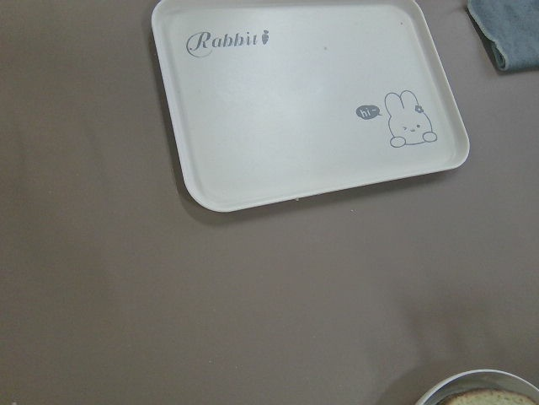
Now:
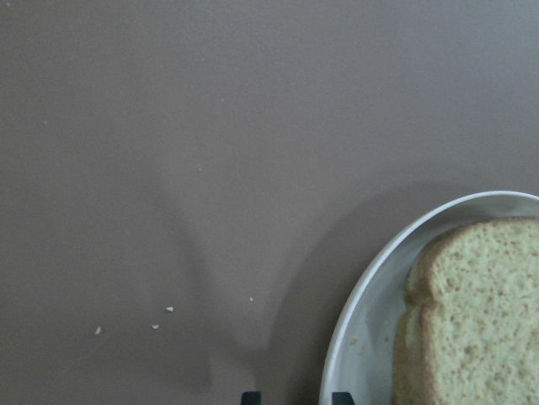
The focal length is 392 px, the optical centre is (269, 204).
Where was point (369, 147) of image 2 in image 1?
[393, 346]
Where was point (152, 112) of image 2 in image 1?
[281, 351]
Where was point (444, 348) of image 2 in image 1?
out of view
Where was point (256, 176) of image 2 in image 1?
[335, 376]
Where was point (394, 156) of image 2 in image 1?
[409, 349]
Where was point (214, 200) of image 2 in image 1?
[316, 393]
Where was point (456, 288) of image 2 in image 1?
out of view
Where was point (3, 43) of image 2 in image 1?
[213, 330]
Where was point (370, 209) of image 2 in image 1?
[399, 384]
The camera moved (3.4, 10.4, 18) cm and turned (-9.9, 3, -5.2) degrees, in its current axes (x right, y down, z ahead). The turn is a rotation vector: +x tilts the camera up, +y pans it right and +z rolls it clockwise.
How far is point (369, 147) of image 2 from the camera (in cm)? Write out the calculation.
Same point in image 1: (393, 346)
Lens distortion: small
With the camera's turn undone = (393, 346) rotated by (9.9, -3, 5.2) degrees = (356, 281)
Shift in y = 281 - 147 = 134 px
Pixels from centre = 281 - 204 = 77 px
Depth = (focal length × move down - pixels from centre × move ahead) / shift = (392 × 10.4 - 77 × 18) / 134 = (4076.8 - 1386) / 134 = 2690.8 / 134 = 20.1 cm
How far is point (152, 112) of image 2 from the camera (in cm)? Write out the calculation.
Same point in image 1: (281, 351)
Lens distortion: small
With the camera's turn undone = (281, 351) rotated by (9.9, -3, 5.2) degrees = (251, 277)
Shift in y = 277 - 112 = 165 px
Pixels from centre = 277 - 204 = 73 px
Depth = (focal length × move down - pixels from centre × move ahead) / shift = (392 × 10.4 - 73 × 18) / 165 = (4076.8 - 1314) / 165 = 2762.8 / 165 = 16.7 cm
